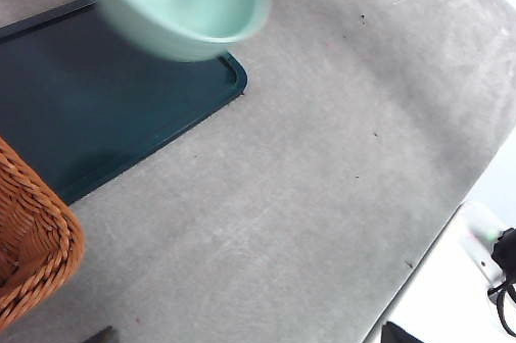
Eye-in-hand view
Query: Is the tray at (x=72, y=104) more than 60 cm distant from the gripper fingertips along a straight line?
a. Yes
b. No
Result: b.
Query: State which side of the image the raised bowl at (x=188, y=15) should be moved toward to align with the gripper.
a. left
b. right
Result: b.
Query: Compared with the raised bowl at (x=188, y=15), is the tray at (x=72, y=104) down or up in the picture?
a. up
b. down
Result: b.
